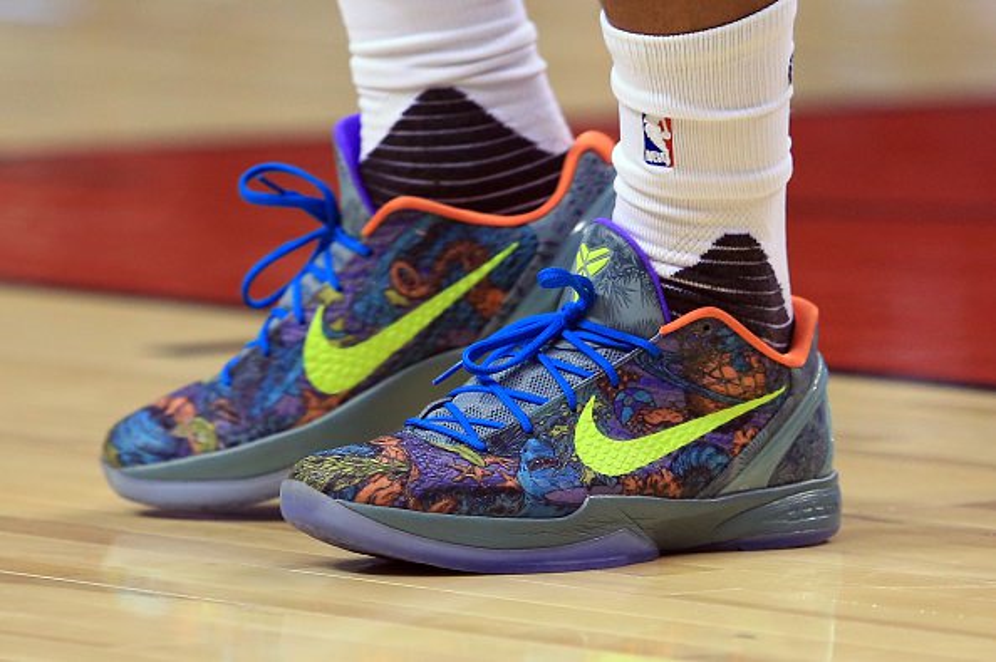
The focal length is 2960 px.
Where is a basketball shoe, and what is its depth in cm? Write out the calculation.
Pixel: (594, 438)
Edges: (282, 498), (825, 393)
Span in the image = √((825 − 282)² + (498 − 393)²) = 553 px
Actual span ≈ 30.0 cm
Distance = focal length × actual span / span in the image = 2960 × 30.0 / 553 = 160.6 cm
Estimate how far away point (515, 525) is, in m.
1.566
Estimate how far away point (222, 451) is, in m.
1.731
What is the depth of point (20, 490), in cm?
179.2
